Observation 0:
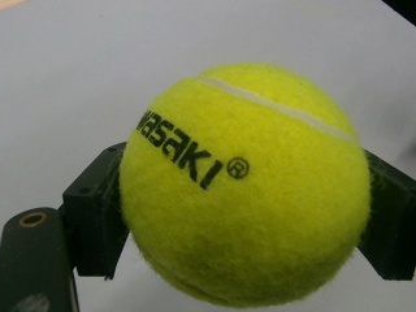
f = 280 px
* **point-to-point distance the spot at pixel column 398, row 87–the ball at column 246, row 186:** 40 cm.
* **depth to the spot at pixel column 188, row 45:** 30 cm.
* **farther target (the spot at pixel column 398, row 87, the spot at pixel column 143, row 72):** The spot at pixel column 398, row 87.
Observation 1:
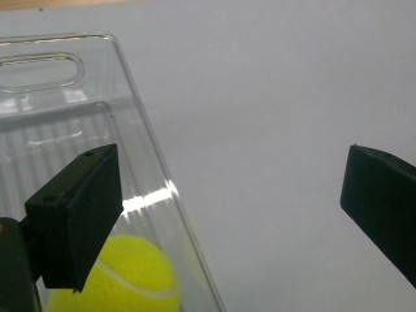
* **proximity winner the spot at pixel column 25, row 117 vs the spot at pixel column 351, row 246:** The spot at pixel column 25, row 117.
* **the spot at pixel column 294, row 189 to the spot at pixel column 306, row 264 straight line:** 7 cm.
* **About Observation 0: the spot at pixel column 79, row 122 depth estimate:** 24 cm.
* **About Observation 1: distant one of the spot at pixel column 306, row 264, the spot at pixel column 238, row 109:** The spot at pixel column 238, row 109.
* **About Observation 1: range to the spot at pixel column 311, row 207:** 26 cm.
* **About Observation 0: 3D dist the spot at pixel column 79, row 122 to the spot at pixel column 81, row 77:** 5 cm.
